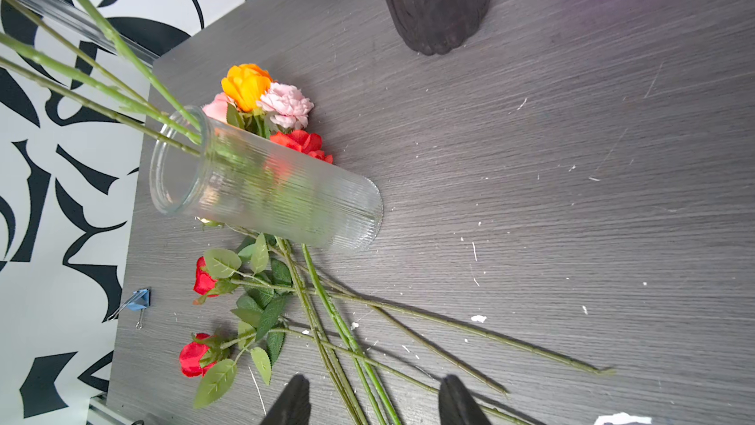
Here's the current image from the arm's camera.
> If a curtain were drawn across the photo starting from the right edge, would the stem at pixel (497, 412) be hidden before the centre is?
yes
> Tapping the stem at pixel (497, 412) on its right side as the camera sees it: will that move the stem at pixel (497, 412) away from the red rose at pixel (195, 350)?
no
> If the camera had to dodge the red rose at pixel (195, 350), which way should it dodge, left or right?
right
